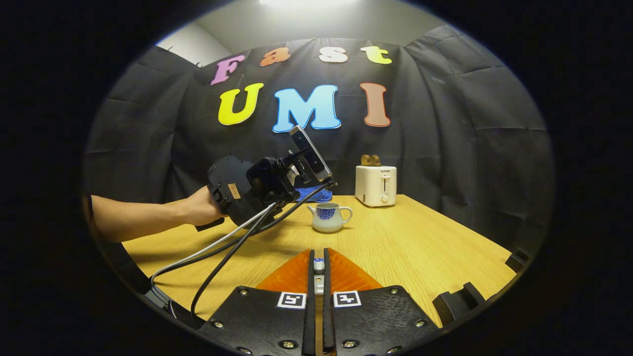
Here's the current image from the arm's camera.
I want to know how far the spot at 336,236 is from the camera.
About 34 cm
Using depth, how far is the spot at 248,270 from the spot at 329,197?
About 51 cm
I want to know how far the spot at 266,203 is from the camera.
About 20 cm
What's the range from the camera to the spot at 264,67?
About 71 cm
